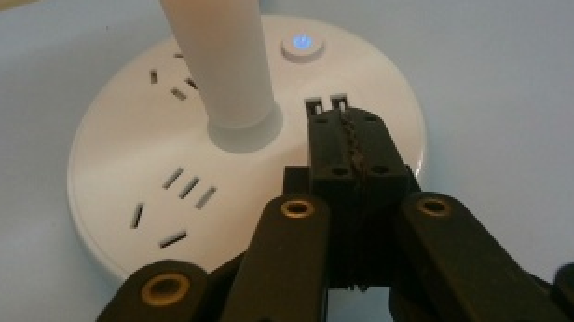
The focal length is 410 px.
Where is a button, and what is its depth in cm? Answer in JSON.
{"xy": [302, 43], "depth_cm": 15.0}
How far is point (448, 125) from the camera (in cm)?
16.4
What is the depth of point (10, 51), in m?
0.21
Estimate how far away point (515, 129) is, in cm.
16.1
